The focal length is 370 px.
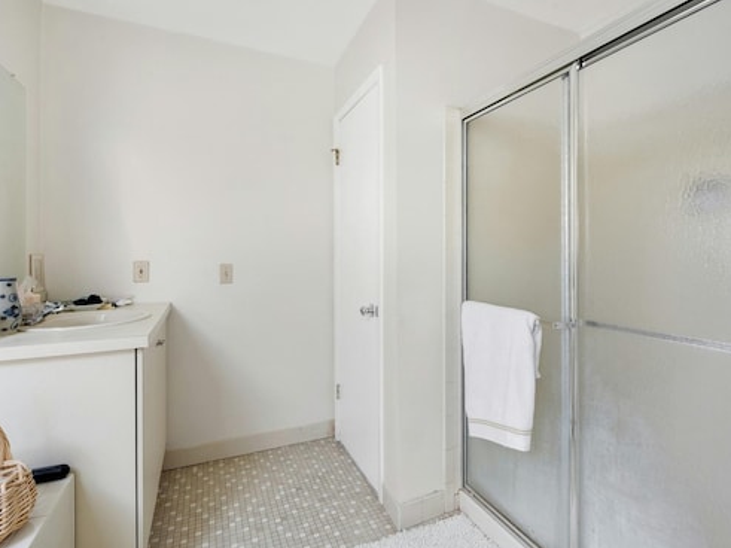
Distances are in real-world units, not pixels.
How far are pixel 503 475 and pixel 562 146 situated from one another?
1.33 meters

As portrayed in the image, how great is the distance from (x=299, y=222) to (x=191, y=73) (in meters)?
1.00

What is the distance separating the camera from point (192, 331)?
213 cm

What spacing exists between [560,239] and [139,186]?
2034 millimetres

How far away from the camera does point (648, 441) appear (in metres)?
1.06

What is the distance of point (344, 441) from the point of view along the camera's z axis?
7.54 ft

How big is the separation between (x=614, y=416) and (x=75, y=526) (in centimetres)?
172

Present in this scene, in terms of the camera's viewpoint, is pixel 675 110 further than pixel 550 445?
No

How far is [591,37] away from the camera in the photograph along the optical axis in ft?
3.60

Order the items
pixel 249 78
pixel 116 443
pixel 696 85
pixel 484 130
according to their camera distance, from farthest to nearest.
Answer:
pixel 249 78, pixel 484 130, pixel 116 443, pixel 696 85

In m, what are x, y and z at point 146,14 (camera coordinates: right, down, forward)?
(-1.10, -1.32, 1.87)

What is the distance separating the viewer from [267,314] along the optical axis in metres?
2.28

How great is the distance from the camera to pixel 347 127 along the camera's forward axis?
212cm

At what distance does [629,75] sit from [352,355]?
1.74m

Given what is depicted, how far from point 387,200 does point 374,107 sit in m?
0.48

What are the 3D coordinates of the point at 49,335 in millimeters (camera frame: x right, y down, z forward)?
(-1042, 201, 1291)

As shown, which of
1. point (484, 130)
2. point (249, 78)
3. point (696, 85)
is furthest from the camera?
point (249, 78)

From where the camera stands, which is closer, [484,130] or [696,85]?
[696,85]

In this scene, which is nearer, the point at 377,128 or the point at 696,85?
the point at 696,85

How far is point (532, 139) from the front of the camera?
138 centimetres

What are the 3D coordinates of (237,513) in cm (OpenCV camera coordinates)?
(-57, 108, 177)

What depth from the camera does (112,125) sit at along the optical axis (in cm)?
194

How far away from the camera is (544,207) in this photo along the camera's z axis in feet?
4.40
